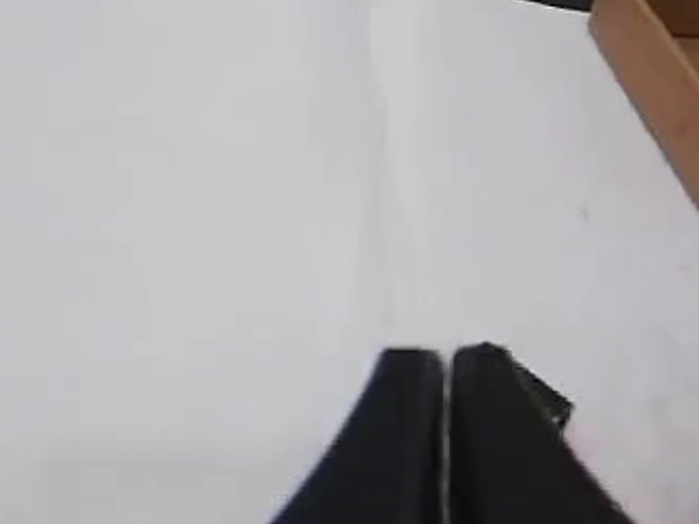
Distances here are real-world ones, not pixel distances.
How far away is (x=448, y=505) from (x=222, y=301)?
0.767 feet

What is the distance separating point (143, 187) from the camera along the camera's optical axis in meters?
0.370

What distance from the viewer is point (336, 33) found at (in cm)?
47.4

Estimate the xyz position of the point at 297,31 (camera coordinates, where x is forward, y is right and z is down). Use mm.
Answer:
(469, -23, -103)

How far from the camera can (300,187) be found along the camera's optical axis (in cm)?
38.7

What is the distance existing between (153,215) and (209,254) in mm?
25

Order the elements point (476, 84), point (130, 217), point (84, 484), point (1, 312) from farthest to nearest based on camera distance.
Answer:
point (476, 84) → point (130, 217) → point (1, 312) → point (84, 484)

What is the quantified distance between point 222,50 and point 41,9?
0.244ft

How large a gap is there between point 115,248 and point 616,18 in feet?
0.938

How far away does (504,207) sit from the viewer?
0.404 meters

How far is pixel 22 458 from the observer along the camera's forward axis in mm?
285

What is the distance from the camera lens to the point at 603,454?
1.064ft

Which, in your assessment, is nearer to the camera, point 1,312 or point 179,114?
point 1,312

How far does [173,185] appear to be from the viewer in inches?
14.73

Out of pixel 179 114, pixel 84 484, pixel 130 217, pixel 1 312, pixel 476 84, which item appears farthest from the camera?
pixel 476 84

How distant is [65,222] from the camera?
0.350 metres

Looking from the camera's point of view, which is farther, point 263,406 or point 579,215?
point 579,215

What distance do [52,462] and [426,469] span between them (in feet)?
0.695

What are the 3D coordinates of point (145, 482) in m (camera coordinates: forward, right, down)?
(0.287, -0.052, 0.056)

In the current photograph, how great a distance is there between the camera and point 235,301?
339mm

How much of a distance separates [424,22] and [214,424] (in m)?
0.261

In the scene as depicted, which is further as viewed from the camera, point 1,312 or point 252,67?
point 252,67

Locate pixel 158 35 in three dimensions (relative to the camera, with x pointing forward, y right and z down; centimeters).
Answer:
(44.3, -8.0, -9.5)
